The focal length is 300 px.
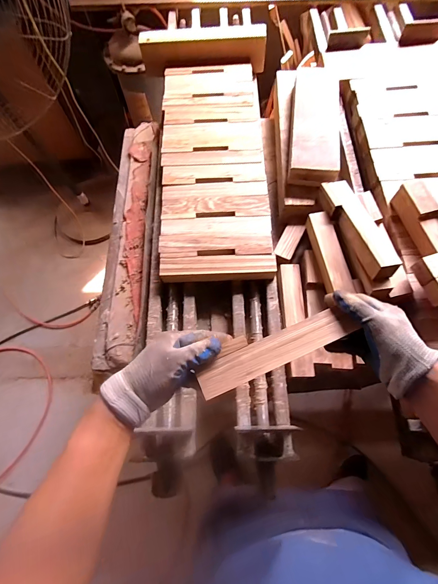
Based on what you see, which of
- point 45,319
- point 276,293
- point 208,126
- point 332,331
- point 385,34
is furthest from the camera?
point 45,319

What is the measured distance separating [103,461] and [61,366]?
1.272 meters

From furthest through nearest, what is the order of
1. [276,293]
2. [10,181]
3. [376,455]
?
[10,181] → [376,455] → [276,293]

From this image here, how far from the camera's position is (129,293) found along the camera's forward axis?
734 mm

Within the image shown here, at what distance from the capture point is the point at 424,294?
1.886ft

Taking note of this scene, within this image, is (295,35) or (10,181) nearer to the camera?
(295,35)

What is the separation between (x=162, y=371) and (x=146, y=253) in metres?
0.433

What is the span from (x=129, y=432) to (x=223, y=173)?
610 millimetres

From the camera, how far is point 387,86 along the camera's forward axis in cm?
80.8

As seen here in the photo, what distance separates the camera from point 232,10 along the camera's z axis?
40.17 inches

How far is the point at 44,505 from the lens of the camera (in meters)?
0.296

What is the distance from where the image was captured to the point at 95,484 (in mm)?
315

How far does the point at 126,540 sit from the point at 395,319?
4.738 ft

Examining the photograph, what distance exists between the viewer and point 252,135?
0.776 meters

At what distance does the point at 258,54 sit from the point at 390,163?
50.3 centimetres

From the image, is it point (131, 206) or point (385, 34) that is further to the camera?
point (385, 34)

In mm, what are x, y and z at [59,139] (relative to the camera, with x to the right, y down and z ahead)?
(-746, -715, 1398)

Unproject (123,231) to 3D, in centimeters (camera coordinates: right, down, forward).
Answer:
(-25.7, -16.3, 80.3)

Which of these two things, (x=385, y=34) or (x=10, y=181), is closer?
(x=385, y=34)

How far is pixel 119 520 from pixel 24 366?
32.54 inches

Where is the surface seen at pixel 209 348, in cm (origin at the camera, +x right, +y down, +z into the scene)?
(-1.3, 7.3, 38.7)

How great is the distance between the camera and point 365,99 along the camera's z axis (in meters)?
0.794

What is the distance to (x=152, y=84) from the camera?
1.192m
